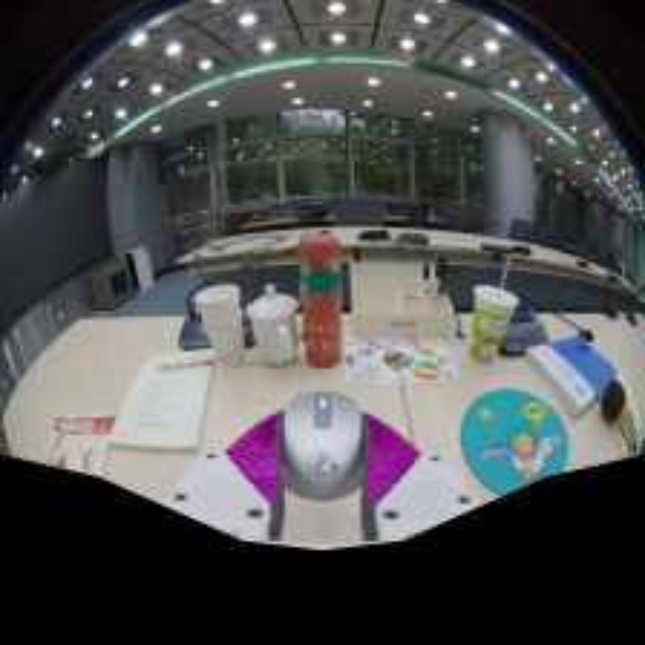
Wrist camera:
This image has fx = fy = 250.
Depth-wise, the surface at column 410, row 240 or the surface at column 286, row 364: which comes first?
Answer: surface at column 286, row 364
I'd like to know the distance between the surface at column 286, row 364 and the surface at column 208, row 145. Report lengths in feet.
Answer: 18
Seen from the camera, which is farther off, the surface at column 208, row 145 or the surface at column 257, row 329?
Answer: surface at column 208, row 145
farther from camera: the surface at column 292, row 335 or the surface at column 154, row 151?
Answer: surface at column 154, row 151
